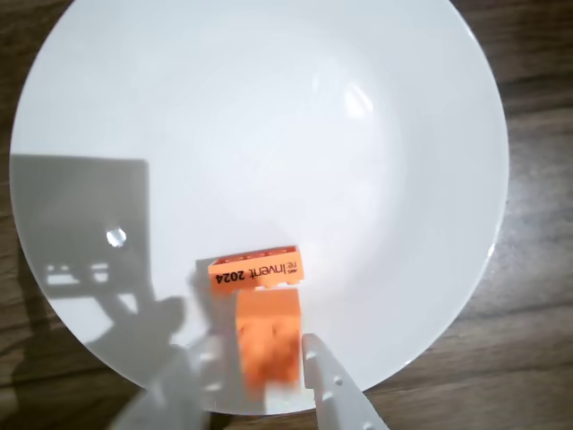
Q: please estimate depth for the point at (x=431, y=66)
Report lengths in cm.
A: The camera is 12.2 centimeters from the point at (x=431, y=66).
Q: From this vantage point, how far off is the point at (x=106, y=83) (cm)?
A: The depth is 13.2 centimeters.
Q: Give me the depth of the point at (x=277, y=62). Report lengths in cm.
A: Its depth is about 13.5 centimeters.
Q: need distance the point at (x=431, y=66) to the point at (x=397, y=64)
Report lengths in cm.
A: Approximately 1.3 centimeters.
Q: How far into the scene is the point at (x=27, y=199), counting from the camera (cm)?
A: About 12.1 centimeters from the camera.
